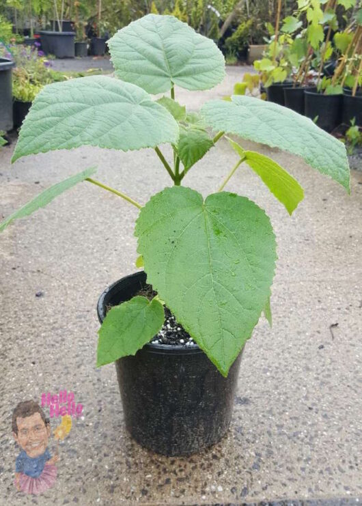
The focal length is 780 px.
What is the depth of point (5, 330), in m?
1.417
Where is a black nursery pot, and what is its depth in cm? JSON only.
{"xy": [171, 388], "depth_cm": 107.9}
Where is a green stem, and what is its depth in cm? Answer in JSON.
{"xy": [114, 192], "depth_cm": 101.8}
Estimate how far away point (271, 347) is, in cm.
140.0
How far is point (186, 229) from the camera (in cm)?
90.0
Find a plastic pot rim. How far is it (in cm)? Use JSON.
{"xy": [147, 345], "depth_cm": 103.9}
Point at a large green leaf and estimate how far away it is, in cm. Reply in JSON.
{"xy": [209, 264], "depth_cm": 88.1}
